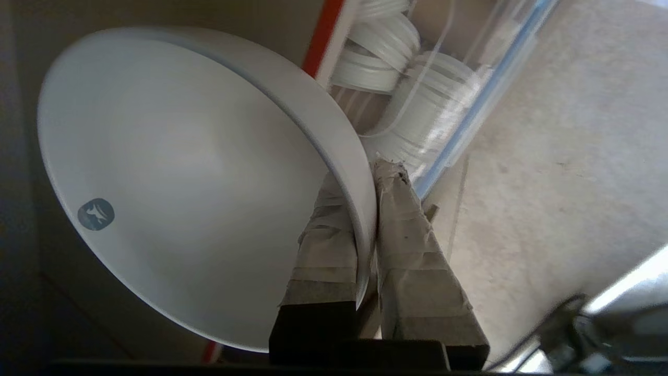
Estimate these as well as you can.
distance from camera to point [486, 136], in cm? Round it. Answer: Roughly 61 centimeters
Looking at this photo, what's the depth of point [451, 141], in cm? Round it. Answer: Roughly 34 centimeters
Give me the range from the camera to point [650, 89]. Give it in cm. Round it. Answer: Roughly 48 centimeters
